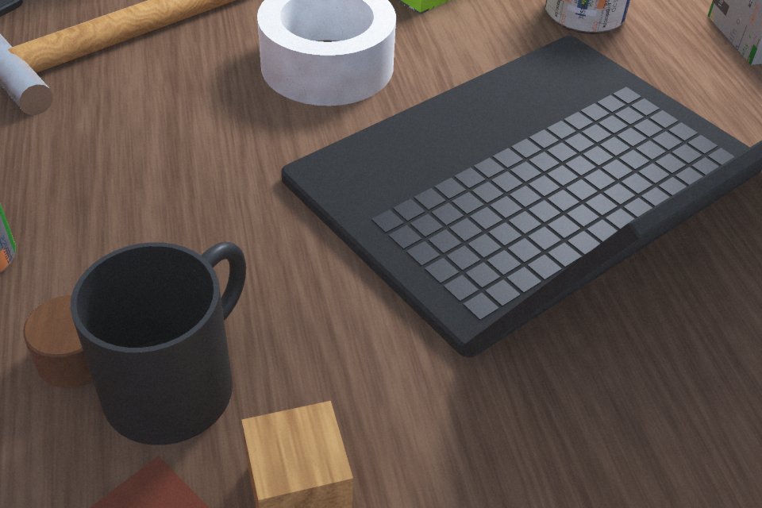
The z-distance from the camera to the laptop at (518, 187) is 655 mm.
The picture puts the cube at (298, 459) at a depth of 456 mm.
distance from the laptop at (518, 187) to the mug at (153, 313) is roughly 273 mm
